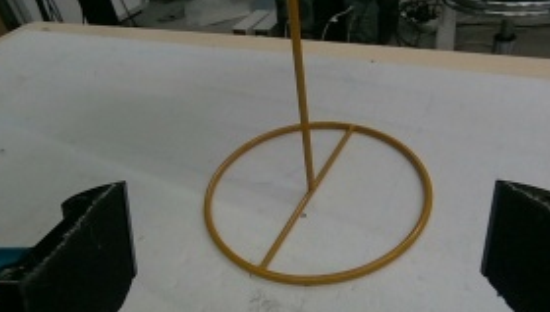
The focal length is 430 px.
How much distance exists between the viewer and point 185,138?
0.379 metres

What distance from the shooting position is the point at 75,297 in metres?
0.071

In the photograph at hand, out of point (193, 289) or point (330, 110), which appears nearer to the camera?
point (193, 289)

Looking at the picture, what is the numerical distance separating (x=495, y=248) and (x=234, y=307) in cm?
17.4

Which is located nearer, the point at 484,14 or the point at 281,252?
the point at 281,252

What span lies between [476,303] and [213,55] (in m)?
0.391

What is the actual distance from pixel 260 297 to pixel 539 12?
92.9 cm

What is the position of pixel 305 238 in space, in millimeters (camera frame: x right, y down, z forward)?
(19, 53, 270)

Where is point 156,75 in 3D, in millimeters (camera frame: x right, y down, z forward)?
(-137, -92, 492)

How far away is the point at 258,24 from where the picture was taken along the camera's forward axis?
185.6 cm

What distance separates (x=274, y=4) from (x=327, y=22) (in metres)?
0.657

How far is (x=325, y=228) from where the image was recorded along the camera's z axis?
0.900 ft

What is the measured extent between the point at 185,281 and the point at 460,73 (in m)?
0.303

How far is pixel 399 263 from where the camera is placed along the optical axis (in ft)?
0.805

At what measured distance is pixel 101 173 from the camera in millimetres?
358

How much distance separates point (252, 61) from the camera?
1.575 ft

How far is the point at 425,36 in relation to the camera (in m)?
1.827

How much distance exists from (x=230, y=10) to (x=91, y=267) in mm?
2355

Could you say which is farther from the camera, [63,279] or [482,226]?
[482,226]

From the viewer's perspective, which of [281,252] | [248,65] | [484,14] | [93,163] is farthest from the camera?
[484,14]

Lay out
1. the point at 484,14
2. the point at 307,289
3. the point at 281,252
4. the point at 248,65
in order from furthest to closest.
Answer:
the point at 484,14, the point at 248,65, the point at 281,252, the point at 307,289

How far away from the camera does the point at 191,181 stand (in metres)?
0.331

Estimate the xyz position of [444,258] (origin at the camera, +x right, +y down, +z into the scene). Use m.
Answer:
(0.097, 0.059, 0.244)
